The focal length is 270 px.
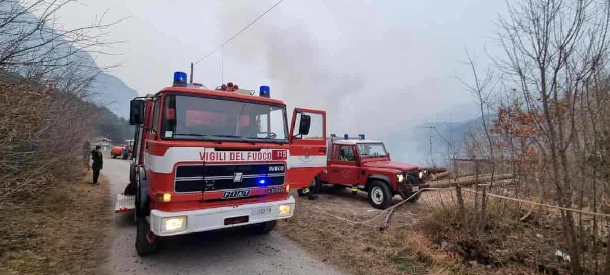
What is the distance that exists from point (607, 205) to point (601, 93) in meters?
1.19

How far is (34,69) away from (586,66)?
254 inches

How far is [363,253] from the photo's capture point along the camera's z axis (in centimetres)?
408

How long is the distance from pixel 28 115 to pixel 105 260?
7.23 feet

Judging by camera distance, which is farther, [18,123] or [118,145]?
[118,145]

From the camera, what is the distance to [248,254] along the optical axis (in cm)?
407

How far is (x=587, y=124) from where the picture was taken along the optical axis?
9.36ft

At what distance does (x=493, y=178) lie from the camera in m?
4.30

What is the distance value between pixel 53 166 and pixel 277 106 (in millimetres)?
7469

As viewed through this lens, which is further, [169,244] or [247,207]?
[169,244]

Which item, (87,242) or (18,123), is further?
(87,242)

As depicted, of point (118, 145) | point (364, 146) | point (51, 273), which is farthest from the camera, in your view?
point (118, 145)

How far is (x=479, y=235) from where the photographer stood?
3.72 meters

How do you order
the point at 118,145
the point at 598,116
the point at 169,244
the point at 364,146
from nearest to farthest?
the point at 598,116 → the point at 169,244 → the point at 364,146 → the point at 118,145

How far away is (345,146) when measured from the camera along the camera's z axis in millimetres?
8476

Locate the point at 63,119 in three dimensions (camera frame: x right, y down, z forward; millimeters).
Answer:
(-5617, -434, 6333)

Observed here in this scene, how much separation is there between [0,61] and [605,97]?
6.42 m

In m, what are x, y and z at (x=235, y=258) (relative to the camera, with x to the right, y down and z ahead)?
(-1.00, 1.75, 3.90)

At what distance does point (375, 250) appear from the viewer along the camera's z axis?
4140mm

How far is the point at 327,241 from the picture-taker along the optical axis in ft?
14.9

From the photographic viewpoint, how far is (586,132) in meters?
2.86

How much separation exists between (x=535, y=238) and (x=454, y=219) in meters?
1.20

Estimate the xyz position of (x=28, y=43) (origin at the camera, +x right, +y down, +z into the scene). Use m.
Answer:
(-3.16, -1.08, 3.11)
